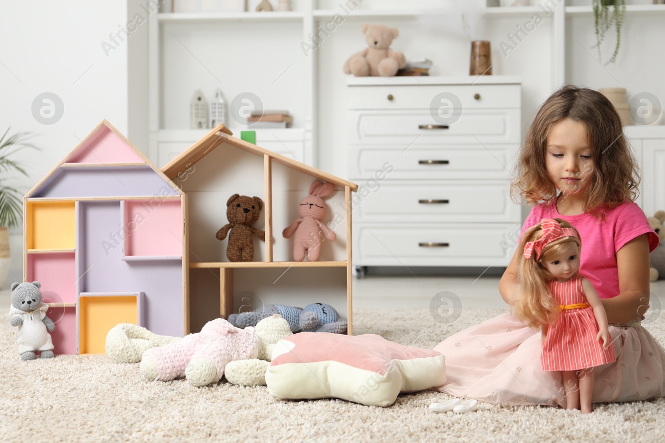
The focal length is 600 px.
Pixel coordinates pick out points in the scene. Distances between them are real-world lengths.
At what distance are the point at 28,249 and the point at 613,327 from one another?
140cm

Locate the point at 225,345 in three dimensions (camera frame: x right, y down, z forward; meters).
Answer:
(-0.24, 0.28, 1.37)

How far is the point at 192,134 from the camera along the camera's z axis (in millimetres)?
3475

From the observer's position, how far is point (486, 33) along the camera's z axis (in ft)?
11.4

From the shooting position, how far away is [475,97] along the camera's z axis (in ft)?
10.3

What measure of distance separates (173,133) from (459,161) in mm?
1634

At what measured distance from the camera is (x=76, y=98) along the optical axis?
3214 mm

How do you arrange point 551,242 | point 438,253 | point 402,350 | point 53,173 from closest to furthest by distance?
point 551,242, point 402,350, point 53,173, point 438,253

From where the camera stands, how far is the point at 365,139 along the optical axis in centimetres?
320

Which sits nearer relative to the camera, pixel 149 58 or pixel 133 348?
pixel 133 348

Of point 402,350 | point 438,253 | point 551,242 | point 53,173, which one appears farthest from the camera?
point 438,253

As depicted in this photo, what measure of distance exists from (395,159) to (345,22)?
968 mm

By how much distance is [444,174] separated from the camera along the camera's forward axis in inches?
125

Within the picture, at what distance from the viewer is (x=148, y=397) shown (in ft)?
3.93

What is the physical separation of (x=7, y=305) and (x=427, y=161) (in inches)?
80.9

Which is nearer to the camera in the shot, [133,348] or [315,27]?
[133,348]

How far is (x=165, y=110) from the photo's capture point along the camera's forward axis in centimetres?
368

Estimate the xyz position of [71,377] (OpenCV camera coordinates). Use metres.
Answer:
(-0.57, 0.34, 1.33)

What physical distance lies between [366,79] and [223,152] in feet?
5.09

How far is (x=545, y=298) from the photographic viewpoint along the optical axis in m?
1.01

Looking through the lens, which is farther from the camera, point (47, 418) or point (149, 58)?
point (149, 58)

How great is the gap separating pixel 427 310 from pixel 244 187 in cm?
88

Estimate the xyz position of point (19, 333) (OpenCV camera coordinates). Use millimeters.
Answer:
(-767, 275, 1504)
